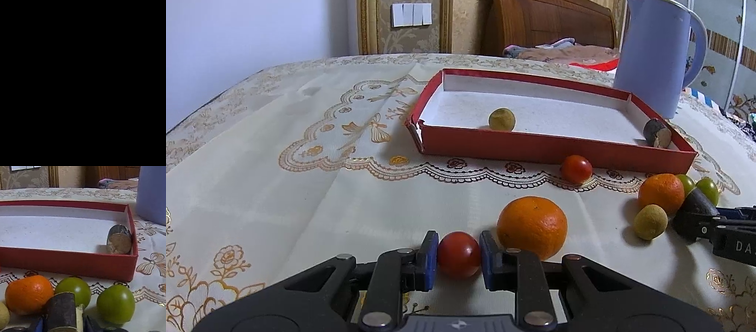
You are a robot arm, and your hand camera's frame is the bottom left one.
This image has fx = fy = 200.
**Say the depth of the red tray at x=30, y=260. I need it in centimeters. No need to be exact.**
About 23 centimetres.

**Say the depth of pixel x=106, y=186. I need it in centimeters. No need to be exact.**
About 118 centimetres.

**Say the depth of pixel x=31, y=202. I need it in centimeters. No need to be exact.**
About 40 centimetres.

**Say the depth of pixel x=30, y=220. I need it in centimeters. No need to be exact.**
About 39 centimetres.

